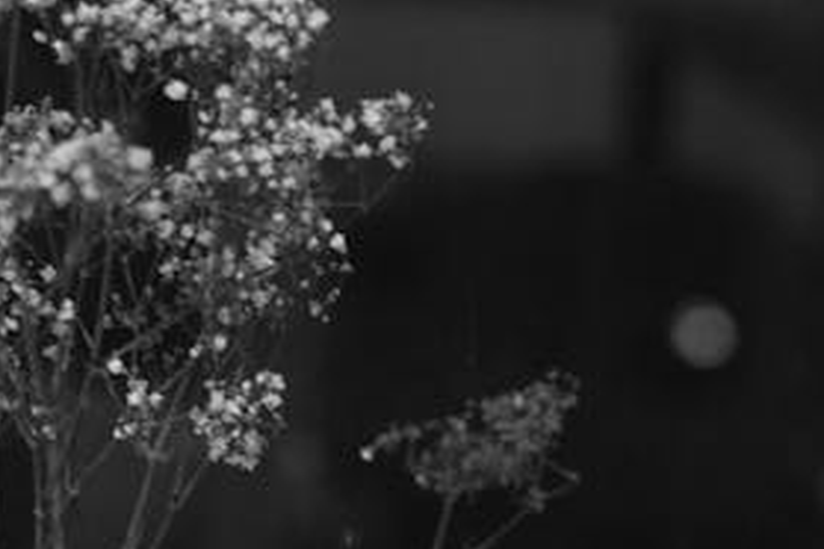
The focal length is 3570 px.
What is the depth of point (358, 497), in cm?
96.1
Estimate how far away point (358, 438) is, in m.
0.959
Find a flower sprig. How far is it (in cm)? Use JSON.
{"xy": [57, 258], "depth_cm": 82.0}
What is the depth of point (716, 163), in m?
0.985
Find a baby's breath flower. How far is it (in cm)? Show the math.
Location: (488, 444)
Endpoints: (367, 458), (565, 423)
Size in pixels = √((565 − 367)² + (458 − 423)²) = 201 px
Physical size ≈ 4.6 cm
Distance from the camera = focal length × physical size ÷ size in pixels = 3570 × 4.6 ÷ 201 = 81.7 cm
